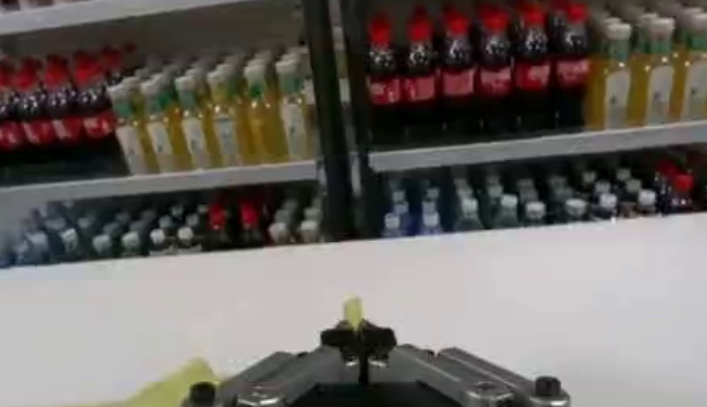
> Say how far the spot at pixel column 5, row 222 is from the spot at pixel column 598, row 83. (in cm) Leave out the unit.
145.9
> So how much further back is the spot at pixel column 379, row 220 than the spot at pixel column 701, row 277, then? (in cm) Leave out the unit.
67.1
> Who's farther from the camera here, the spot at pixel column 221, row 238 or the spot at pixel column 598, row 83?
spot at pixel column 221, row 238
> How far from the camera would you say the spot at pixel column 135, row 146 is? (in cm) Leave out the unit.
112.7
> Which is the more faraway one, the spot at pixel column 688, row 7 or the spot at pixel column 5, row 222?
spot at pixel column 5, row 222
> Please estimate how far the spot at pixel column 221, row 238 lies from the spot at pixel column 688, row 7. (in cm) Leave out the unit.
108.3
